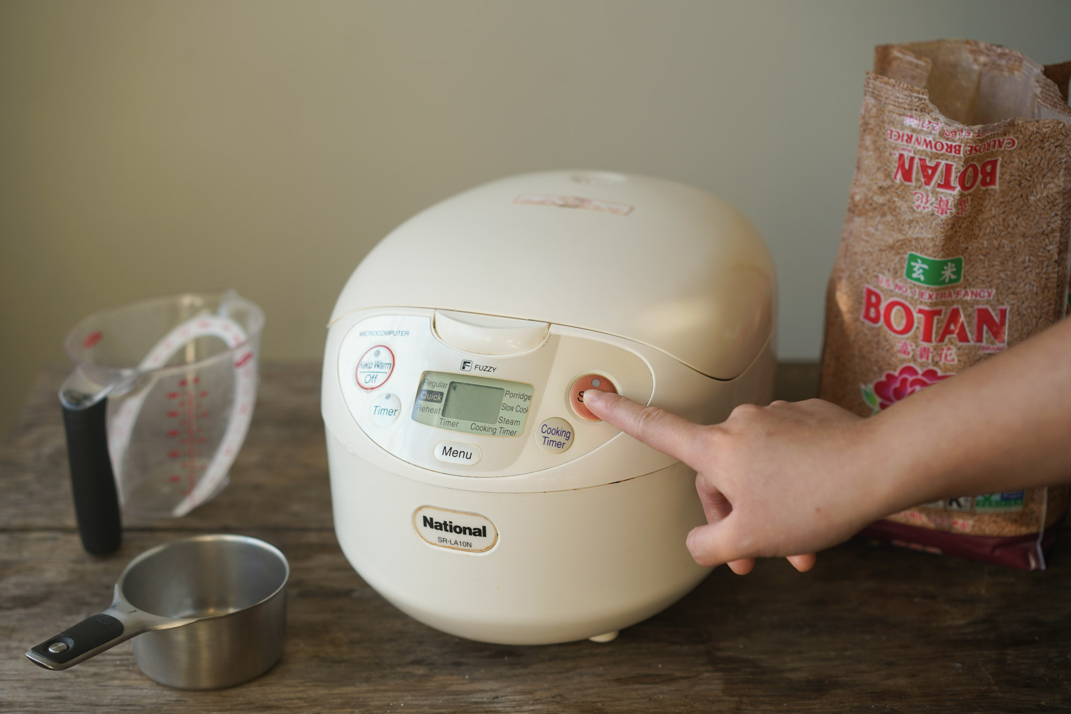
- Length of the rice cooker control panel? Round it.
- about 0.16 meters
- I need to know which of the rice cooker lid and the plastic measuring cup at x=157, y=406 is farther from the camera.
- the plastic measuring cup
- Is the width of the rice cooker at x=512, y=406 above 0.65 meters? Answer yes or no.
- no
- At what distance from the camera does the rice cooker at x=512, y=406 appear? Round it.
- about 0.66 meters
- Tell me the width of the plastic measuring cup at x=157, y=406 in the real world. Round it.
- about 0.14 meters
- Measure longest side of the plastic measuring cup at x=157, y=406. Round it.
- about 0.20 meters
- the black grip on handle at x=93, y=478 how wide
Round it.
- about 0.03 meters
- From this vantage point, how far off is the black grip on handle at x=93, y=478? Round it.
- about 0.79 meters
